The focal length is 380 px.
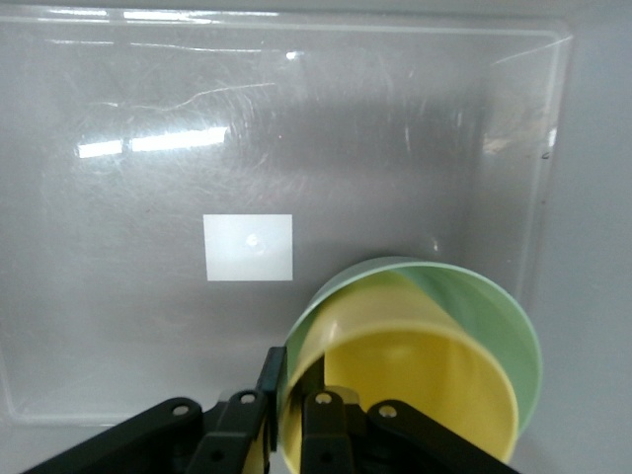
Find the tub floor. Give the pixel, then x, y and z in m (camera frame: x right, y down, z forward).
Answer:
(129, 316), at (-0.099, 0.039, 0.200)

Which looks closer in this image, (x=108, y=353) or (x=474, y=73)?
(x=474, y=73)

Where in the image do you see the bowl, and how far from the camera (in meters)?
(498, 316), 0.191 meters

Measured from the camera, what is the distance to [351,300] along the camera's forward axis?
170 mm

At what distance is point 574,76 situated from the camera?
179 mm

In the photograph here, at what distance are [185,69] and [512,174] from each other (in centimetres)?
16.4

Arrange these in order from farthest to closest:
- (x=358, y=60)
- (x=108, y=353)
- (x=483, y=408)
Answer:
(x=108, y=353) > (x=358, y=60) > (x=483, y=408)

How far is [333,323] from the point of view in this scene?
0.153 meters

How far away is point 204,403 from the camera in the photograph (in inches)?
8.44

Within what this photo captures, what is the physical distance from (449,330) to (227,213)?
11.5 cm

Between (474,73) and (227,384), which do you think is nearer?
(474,73)

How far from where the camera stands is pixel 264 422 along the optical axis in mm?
109

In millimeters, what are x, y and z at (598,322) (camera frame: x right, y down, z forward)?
(151, 44, 205)

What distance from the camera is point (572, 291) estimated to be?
0.675 ft

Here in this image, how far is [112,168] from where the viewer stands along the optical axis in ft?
0.595

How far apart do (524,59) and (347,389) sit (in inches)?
6.61

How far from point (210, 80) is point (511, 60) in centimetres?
14.0

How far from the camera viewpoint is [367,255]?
0.197 m

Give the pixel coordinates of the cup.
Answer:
[405,394]

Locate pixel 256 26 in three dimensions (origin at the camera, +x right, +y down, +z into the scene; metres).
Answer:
(-0.028, -0.096, 0.169)
